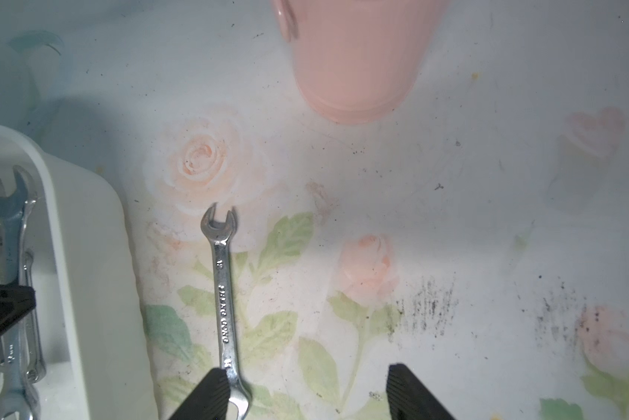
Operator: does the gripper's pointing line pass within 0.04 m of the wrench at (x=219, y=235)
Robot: no
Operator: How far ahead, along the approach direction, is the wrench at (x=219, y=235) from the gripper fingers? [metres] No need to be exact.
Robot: 0.11 m
